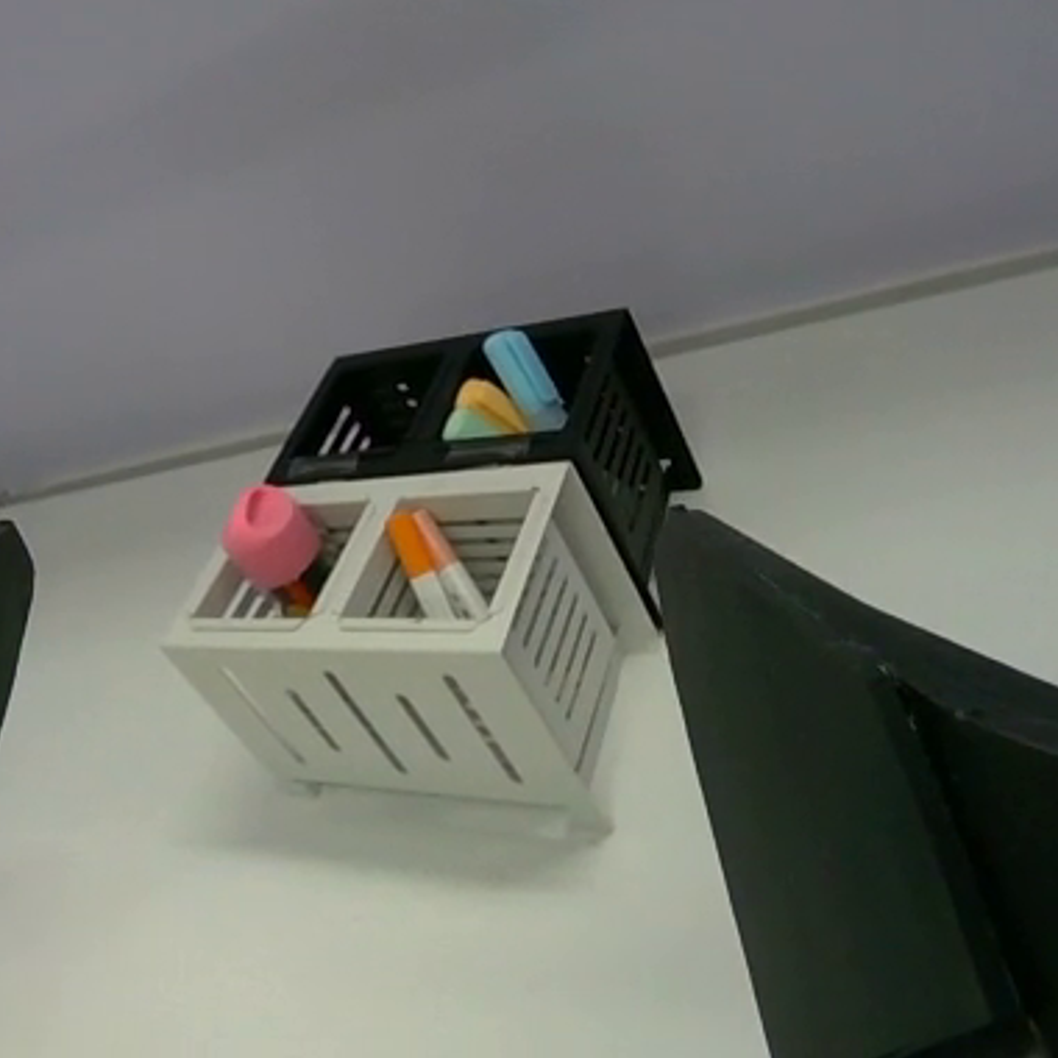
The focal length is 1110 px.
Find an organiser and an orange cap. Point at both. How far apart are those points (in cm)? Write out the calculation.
Organiser: pixel (363, 691), depth ≈ 47.9 cm
Orange cap: pixel (413, 552), depth ≈ 51.0 cm
Difference in the image plane ≈ 6.1 cm
Depth difference = 51.0 − 47.9 = 3.1 cm
Straight-line distance = √(difference in the image plane² + depth difference²) = √(6.1² + 3.1²) = 6.8 cm
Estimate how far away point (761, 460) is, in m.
0.62
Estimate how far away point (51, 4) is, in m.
0.73
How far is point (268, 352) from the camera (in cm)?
88.8
